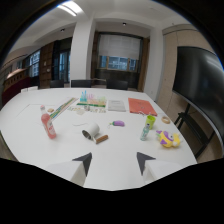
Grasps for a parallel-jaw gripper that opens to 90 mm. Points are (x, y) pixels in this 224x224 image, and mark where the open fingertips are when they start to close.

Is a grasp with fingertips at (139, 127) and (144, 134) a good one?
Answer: No

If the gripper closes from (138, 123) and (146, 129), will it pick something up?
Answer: No

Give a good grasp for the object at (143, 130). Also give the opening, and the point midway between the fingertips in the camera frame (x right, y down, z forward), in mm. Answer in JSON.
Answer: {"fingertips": [[142, 125], [151, 131]], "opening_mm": 69, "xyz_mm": [206, 94, 486]}

